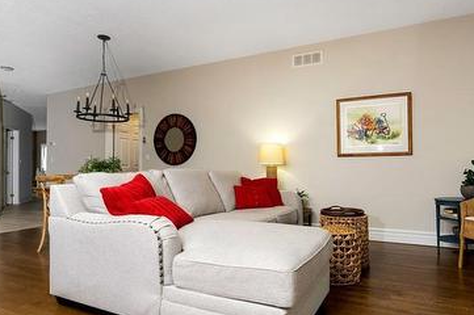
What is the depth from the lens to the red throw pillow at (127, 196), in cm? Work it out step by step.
Edge pixels: (104, 205), (153, 186)
Actual size across the view ≈ 35.6 cm
Size in pixels = √((153 − 104)² + (205 − 186)²) = 53 px
Focal length ≈ 320 px
Distance = focal length × actual size ÷ size in pixels = 320 × 35.6 ÷ 53 = 214.9 cm
